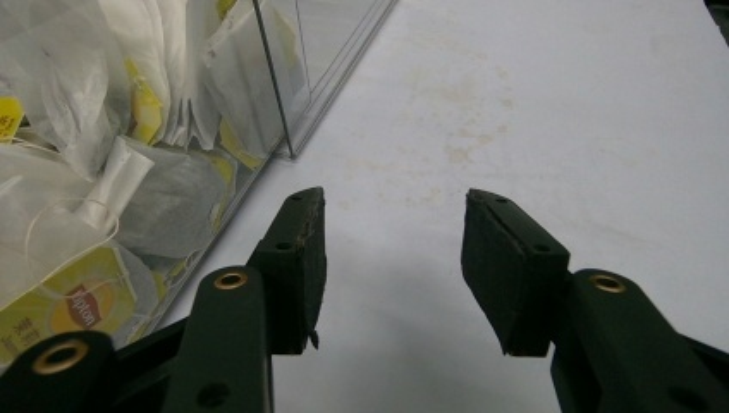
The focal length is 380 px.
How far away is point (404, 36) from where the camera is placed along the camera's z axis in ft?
0.808

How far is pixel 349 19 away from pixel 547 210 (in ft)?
0.629

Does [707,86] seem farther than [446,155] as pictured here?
Yes

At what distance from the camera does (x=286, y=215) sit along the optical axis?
0.285ft

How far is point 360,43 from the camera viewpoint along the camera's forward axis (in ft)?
0.795

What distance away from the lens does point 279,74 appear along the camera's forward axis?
0.471 feet

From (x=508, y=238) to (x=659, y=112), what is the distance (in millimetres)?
176

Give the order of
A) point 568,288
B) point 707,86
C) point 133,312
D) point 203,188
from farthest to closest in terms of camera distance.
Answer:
point 707,86, point 203,188, point 133,312, point 568,288

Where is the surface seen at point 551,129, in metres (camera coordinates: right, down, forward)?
(0.093, -0.038, 0.186)

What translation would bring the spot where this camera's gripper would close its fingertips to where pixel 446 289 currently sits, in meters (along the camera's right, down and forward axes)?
(0.021, 0.024, 0.023)

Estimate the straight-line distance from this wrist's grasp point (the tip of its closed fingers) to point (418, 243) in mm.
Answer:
39

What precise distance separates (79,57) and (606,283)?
0.448ft

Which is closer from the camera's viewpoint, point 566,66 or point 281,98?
point 281,98

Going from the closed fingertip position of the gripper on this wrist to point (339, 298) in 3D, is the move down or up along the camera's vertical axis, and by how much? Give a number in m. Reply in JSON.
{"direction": "down", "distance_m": 0.027}

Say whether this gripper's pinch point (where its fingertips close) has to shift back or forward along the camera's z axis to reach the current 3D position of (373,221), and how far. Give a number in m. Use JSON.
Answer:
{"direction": "forward", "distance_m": 0.043}

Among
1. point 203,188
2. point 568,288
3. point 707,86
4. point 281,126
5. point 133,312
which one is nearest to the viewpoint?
point 568,288

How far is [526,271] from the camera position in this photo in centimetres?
7.1

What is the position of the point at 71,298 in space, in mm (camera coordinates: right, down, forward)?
(-74, 23, 93)

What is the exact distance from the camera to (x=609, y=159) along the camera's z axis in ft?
0.565

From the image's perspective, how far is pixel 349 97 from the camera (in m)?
0.208

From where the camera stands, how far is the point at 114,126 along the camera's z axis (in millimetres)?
110

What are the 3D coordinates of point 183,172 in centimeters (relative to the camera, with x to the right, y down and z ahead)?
(-6.1, -1.1, 12.5)

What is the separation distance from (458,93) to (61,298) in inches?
7.50

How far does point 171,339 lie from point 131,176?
0.192 feet

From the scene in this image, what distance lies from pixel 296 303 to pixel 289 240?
0.50 inches

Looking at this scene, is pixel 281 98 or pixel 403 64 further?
pixel 403 64

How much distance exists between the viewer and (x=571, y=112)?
19.3 centimetres
